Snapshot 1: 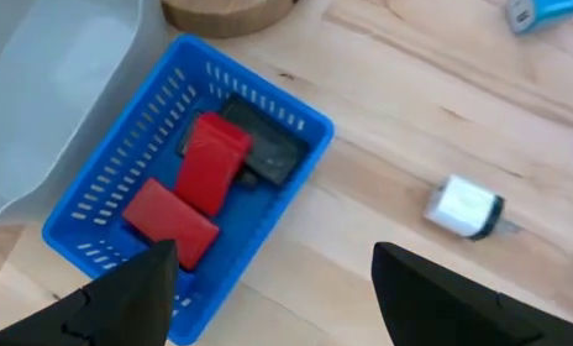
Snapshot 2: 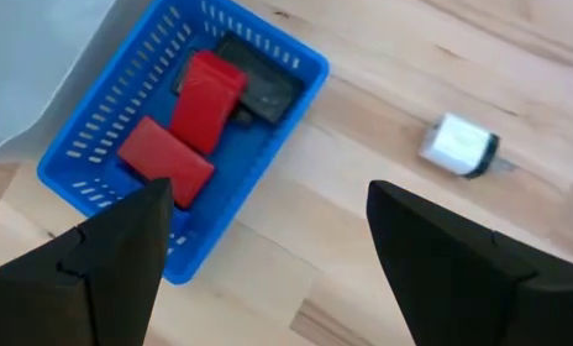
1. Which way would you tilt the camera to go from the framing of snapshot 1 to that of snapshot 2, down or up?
Down
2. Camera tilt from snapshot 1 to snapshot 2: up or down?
Down
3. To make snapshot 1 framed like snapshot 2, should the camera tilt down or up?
Down
